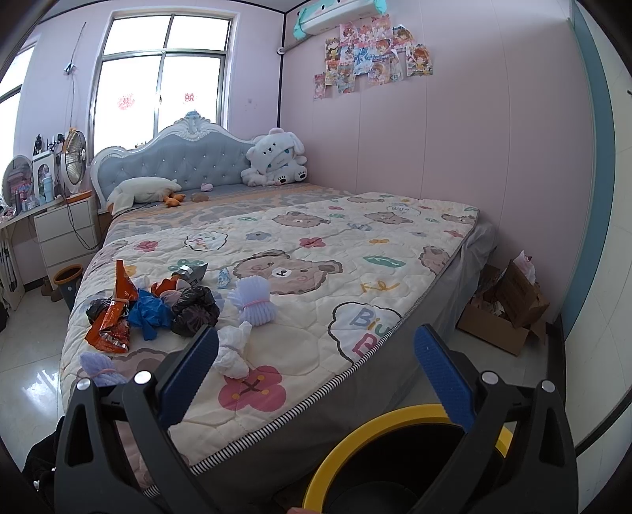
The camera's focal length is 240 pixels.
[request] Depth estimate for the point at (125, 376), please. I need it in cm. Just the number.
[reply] 20.7
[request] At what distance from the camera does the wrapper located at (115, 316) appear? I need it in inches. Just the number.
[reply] 9.5
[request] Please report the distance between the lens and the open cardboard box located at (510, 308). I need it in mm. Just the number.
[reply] 1002
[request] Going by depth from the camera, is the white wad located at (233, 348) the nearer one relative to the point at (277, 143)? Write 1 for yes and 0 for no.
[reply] 1
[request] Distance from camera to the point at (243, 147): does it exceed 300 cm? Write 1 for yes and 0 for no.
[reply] 0
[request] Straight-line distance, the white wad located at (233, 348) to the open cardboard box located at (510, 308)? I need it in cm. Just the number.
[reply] 138.2
